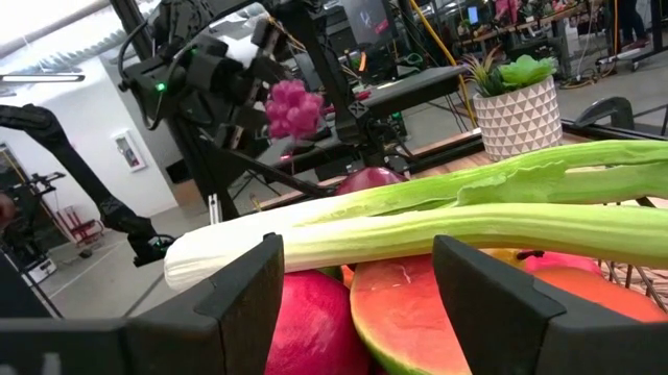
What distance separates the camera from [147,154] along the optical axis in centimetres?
534.9

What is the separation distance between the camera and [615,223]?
0.398 ft

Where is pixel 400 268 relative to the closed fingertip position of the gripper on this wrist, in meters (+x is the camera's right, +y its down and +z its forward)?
(0.024, 0.023, 0.066)

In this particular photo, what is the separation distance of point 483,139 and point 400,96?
451 millimetres

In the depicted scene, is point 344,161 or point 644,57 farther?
point 644,57

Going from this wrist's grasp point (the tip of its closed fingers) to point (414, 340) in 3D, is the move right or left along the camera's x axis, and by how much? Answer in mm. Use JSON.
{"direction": "right", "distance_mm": 23}

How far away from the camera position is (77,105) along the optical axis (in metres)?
5.01

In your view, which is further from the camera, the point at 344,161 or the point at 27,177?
the point at 27,177

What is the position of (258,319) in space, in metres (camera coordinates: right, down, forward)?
(-0.017, 0.030, 0.077)

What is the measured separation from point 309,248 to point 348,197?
3.8 cm

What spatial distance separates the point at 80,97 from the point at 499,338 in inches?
250.43

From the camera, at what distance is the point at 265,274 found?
0.265ft

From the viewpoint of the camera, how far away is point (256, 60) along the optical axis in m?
0.44

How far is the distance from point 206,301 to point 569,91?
483.7cm

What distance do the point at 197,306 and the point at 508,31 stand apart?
5954 mm

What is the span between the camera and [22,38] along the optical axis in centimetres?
434.1

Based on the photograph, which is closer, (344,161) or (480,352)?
(480,352)

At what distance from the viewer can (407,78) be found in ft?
4.40

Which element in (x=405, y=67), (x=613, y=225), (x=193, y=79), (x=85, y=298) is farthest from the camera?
(x=85, y=298)

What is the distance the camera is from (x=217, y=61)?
0.41 metres

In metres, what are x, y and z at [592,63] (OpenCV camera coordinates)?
(3.225, -1.566, 4.149)

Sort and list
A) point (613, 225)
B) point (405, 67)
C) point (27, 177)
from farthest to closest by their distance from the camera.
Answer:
point (27, 177), point (405, 67), point (613, 225)

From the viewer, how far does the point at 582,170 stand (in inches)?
6.09

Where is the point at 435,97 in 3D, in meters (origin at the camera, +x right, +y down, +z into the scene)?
(0.325, -0.290, 1.065)

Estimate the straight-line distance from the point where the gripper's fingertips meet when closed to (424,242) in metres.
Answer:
0.06

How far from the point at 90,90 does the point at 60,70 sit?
1.396ft

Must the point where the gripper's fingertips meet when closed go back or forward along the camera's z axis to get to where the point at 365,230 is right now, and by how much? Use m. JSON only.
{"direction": "forward", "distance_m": 0.064}
